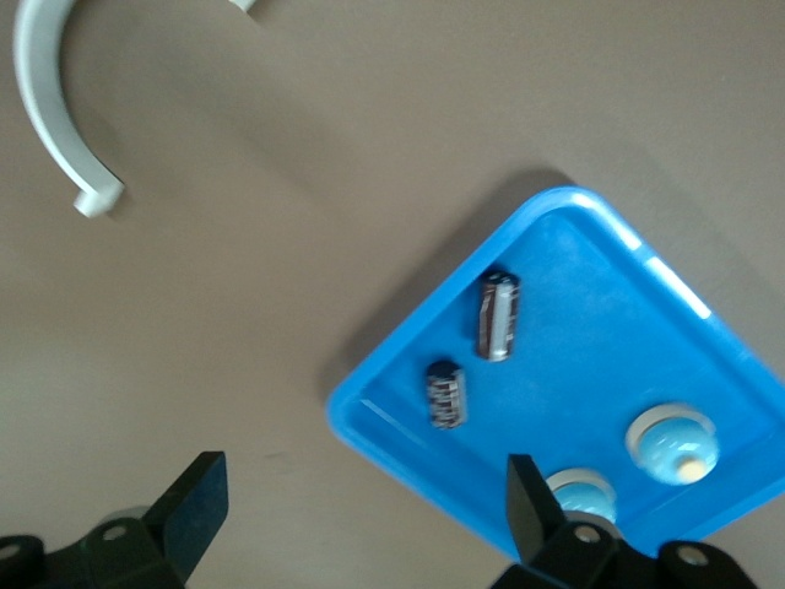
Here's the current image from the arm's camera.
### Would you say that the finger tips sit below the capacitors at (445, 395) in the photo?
Yes

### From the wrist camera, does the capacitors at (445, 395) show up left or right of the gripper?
Right

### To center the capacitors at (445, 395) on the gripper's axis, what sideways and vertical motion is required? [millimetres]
48 millimetres right, 28 millimetres down

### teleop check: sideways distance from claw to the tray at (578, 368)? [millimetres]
156 millimetres right

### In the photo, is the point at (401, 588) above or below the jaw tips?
Below

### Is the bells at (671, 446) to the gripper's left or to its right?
Right

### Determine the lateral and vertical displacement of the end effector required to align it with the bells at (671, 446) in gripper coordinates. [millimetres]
226 millimetres right, 70 millimetres down

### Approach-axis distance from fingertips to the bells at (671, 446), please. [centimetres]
20.0 centimetres

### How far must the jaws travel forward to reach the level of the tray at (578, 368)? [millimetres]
216 millimetres

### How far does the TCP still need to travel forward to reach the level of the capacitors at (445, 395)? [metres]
0.196 metres

